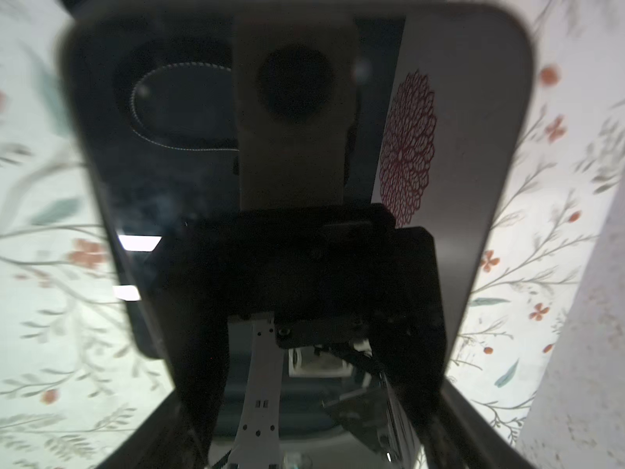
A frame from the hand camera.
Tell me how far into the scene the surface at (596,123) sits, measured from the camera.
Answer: I'd say 14.0 cm.
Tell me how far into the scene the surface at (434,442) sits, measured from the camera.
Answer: I'd say 7.5 cm.
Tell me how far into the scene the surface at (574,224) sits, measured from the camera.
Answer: I'd say 16.1 cm.
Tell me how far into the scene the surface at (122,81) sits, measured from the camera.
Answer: I'd say 10.5 cm.
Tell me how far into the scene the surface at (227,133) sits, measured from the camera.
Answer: I'd say 11.5 cm.
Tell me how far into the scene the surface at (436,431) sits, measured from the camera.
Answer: I'd say 7.4 cm.
